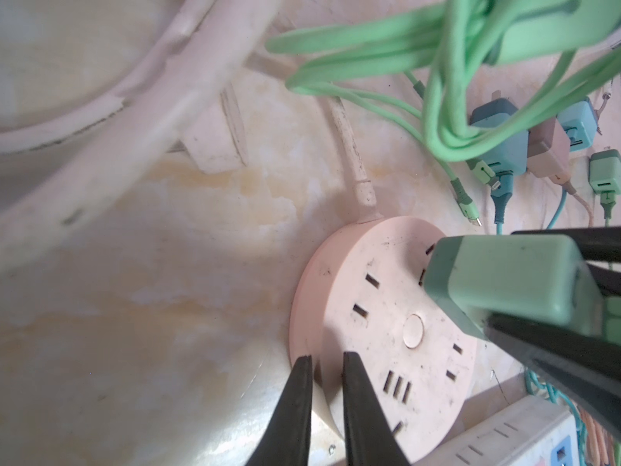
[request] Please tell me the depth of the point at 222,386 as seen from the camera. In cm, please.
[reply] It's roughly 10.8 cm from the lens.
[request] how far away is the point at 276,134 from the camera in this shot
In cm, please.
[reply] The camera is 12.3 cm from the point at 276,134.
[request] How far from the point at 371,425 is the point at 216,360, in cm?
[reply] That's roughly 6.8 cm.
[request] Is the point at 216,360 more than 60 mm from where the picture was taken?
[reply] Yes.
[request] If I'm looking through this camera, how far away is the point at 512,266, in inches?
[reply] Maybe 3.2 in.
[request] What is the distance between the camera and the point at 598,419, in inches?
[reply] About 3.1 in.
